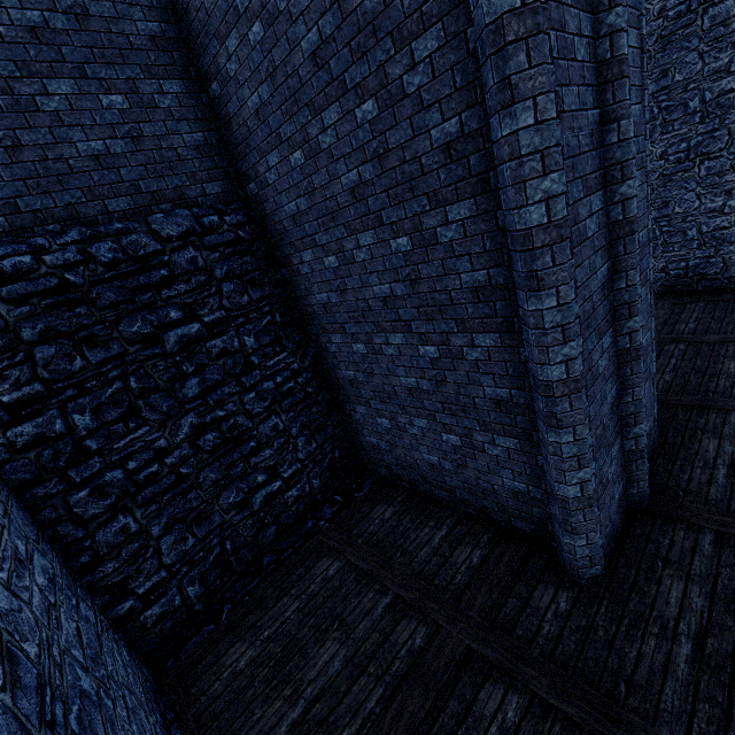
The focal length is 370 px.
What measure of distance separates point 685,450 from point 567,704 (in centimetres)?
451

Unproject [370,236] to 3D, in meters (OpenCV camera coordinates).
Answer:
(0.04, -1.78, 4.98)

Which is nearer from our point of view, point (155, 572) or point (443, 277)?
point (443, 277)

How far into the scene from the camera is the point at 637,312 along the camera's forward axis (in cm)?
429

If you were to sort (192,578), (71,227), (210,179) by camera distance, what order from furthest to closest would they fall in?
(210,179) → (192,578) → (71,227)

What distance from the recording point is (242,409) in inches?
245

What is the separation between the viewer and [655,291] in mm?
12430

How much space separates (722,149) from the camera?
9.98 m

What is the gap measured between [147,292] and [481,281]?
4.70m

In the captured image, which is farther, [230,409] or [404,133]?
[230,409]

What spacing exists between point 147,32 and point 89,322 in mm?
4470

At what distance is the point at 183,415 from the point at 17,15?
215 inches

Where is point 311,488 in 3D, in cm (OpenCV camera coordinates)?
(-109, 237, 720)

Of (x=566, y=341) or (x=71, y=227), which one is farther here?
(x=71, y=227)

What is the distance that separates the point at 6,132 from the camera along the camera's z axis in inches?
181

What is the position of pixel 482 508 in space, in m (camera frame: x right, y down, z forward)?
(1.86, 2.27, 5.93)

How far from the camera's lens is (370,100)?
13.4 ft

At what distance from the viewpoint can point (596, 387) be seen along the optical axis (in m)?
4.04

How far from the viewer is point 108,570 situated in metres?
4.90

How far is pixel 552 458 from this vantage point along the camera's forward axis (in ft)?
13.4

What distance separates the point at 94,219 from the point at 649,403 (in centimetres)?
878

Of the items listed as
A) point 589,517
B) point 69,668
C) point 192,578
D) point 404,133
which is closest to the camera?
point 69,668

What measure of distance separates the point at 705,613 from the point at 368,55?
22.9 feet
